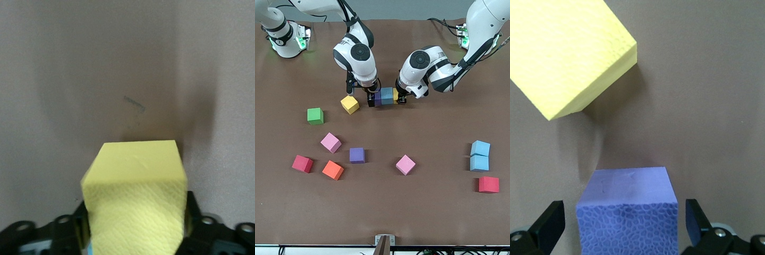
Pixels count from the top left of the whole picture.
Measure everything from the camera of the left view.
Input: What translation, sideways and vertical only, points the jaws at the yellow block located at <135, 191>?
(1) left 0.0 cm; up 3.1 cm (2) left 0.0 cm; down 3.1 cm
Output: (1) left 0.0 cm; up 3.1 cm
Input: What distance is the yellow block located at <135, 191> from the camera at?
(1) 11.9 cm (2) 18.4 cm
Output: (1) 11.9 cm
